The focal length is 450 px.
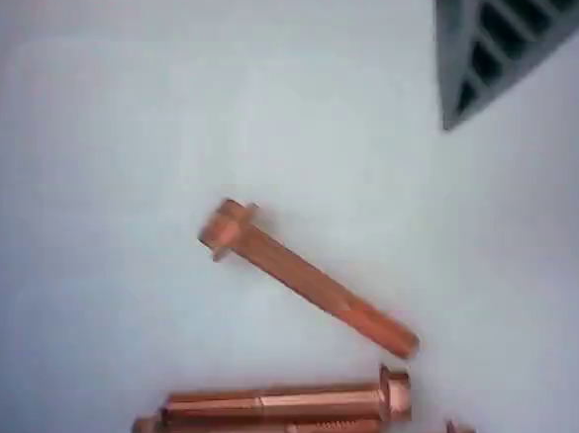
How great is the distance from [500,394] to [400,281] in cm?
8.1

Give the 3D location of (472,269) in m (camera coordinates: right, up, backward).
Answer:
(0.109, -0.032, -0.269)

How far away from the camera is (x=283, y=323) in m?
0.268

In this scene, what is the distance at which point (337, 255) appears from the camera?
275 mm

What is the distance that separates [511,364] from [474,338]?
0.076ft

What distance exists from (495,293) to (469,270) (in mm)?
19

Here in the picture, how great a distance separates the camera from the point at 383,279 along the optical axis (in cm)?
27.1

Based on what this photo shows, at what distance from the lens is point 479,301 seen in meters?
0.265

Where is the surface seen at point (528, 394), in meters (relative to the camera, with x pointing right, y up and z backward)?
(0.132, -0.099, -0.251)

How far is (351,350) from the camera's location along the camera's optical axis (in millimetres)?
262

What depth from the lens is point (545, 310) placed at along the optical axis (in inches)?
10.28

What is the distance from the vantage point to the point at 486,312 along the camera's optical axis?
0.263 meters

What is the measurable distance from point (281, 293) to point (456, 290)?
10.4 centimetres

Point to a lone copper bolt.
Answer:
(309, 284)

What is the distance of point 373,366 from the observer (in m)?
0.259
